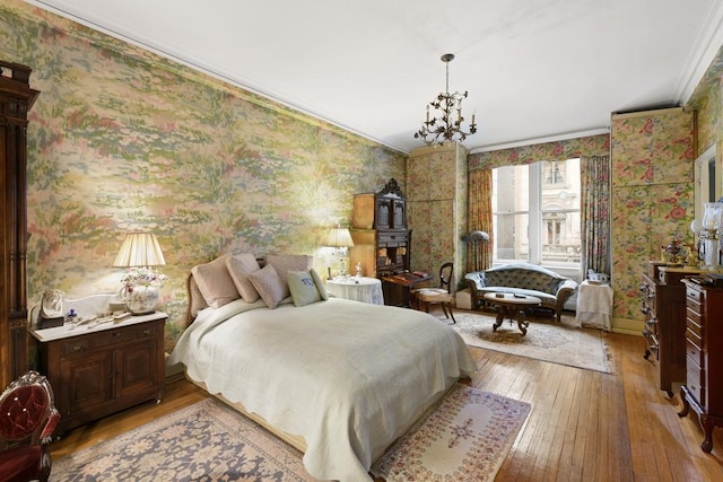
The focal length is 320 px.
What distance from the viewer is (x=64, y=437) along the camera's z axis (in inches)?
88.4

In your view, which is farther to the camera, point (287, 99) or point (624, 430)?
point (287, 99)

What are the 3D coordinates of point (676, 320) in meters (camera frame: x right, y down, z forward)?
(2.76, 0.69, 2.84)

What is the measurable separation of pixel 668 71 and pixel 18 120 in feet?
18.5

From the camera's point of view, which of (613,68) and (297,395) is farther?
(613,68)

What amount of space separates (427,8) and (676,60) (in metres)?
2.69

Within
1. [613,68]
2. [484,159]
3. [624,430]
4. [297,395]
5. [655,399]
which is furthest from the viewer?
[484,159]

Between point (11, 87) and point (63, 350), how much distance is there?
5.55ft

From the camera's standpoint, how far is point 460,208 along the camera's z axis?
20.6 ft

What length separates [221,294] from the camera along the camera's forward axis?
124 inches

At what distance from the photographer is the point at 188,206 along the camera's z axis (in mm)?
3281

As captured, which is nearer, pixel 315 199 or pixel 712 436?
pixel 712 436

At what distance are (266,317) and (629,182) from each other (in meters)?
5.12

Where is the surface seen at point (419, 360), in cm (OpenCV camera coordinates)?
(43, 88, 238)

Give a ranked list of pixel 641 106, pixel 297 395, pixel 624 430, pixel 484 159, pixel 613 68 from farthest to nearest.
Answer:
pixel 484 159 > pixel 641 106 > pixel 613 68 > pixel 624 430 > pixel 297 395

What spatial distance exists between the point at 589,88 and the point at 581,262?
9.80ft

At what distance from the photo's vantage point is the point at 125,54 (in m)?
2.84

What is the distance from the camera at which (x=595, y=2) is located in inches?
93.3

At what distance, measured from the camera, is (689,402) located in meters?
2.32

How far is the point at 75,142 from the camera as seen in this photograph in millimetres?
2570

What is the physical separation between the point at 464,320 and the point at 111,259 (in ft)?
15.2

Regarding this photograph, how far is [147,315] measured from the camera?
2.68 m

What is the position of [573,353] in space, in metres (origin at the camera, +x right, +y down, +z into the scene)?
(2.48, 1.32, 3.79)
